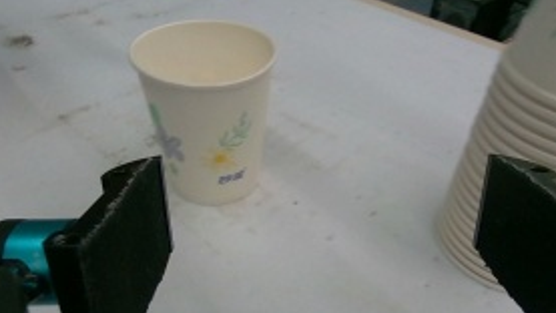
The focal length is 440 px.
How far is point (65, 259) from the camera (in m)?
0.068
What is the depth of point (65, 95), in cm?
32.5
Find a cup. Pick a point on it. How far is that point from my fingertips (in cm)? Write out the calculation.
Where the fingertips would meet: pixel (323, 231), depth ~ 11.2 cm
Cup: pixel (207, 107), depth ~ 20.1 cm
Ahead = object depth - fingertip depth = 20.1 - 11.2 = 8.9 cm
Right of the fingertips ~ -4.6 cm
Down from the fingertips ~ -5.2 cm
Distance = sqrt(ahead**2 + right**2 + down**2) = sqrt(8.9**2 + (-4.6)**2 + (-5.2)**2) = 11.3 cm
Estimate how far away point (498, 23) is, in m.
1.542
